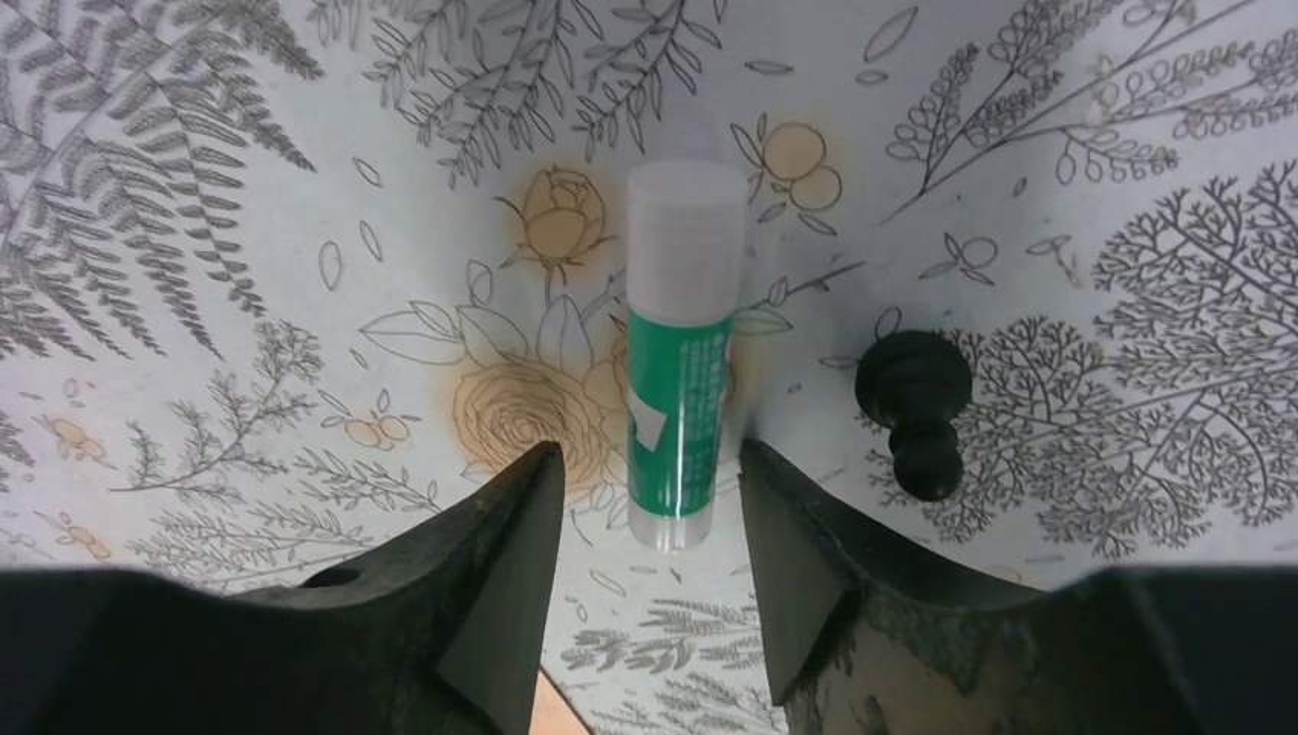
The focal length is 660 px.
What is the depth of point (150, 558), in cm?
23.6
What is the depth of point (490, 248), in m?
0.133
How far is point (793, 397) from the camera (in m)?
0.140
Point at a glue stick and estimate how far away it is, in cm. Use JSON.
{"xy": [688, 195], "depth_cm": 10.2}
